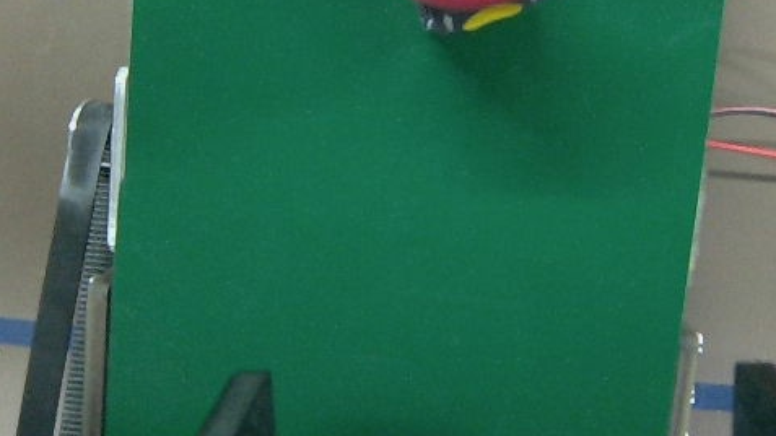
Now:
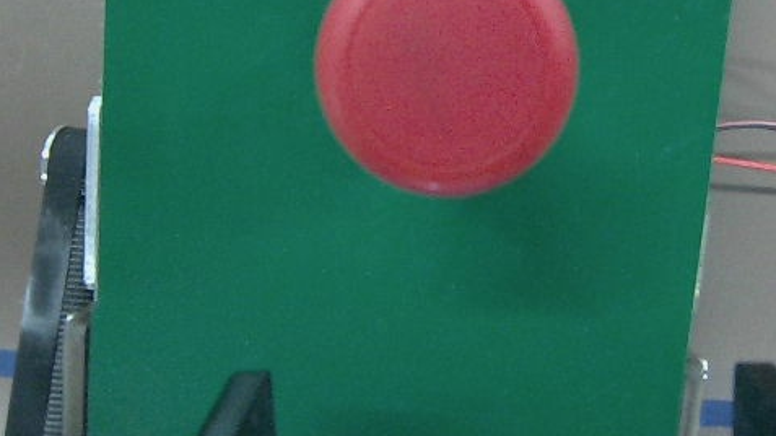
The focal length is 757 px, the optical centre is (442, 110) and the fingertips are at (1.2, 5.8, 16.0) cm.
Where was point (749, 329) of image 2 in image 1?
[746, 314]
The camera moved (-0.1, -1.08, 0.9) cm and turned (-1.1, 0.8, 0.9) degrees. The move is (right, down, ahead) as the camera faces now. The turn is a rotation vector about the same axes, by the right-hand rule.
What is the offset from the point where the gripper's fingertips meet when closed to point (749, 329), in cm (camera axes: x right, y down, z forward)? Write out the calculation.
In image 1: (746, 314)
Lens distortion: small
Without the rotation = (746, 314) rotated by (1.1, -0.8, -0.9) degrees = (735, 293)
Parallax in y = 293 - 329 = -36 px
Pixels from centre = 293 - 110 = 183 px
Depth = (focal length · move down - pixels from centre · move ahead) / parallax = (757 · (-1.08) - 183 · 0.9) / (-36) = (-817.56 - 164.7) / (-36) = -982.26 / (-36) = 27.3 cm
Right of the camera = (x - centre x) · depth / focal length = (749 - 442) · 27.3 / 757 = 11.1 cm
Down from the camera = (y - centre y) · depth / focal length = (329 - 110) · 27.3 / 757 = 7.9 cm
From the fingertips = (right, down, depth) - fingertips = (11.1, 7.9, 27.3) - (1.2, 5.8, 16.0) = (9.9, 2.1, 11.3) cm
If I closed now, would that point be between the fingertips? no
